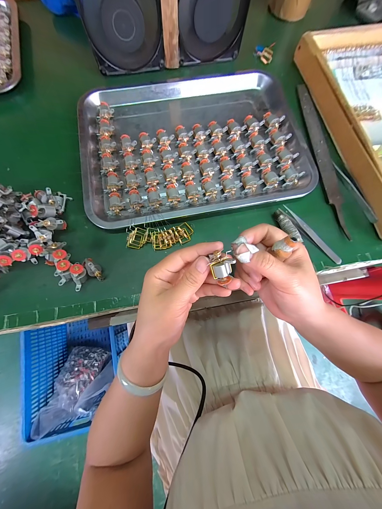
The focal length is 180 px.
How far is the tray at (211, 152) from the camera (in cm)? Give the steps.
Edges: (80, 167), (300, 129)
Physical span across the view ≈ 36.2 cm
Span in pixels = sqrt((300 - 80)^2 + (167 - 129)^2) = 223 px
Distance = focal length * physical span / span in pixels = 180 * 36.2 / 223 = 29.2 cm
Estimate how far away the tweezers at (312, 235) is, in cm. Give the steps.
Edges: (279, 209), (339, 264)
Physical span across the view ≈ 11.9 cm
Span in pixels = sqrt((339 - 279)^2 + (264 - 209)^2) = 81 px
Distance = focal length * physical span / span in pixels = 180 * 11.9 / 81 = 26.4 cm
